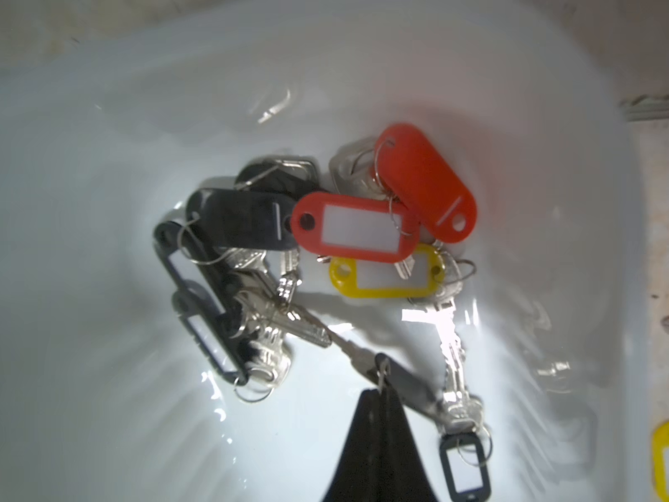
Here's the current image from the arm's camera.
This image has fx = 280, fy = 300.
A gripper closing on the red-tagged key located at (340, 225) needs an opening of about 0.8 inches.
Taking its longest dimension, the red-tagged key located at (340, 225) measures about 1.9 inches.
